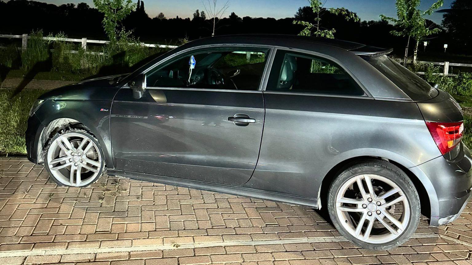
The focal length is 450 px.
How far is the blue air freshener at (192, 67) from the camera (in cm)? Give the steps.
Edge pixels: (192, 55), (190, 83)
Actual size ≈ 29.7 cm
Apparent size = √((192 − 190)² + (83 − 55)²) = 28 px
Distance from the camera = focal length × actual size ÷ apparent size = 450 × 29.7 ÷ 28 = 477.3 cm
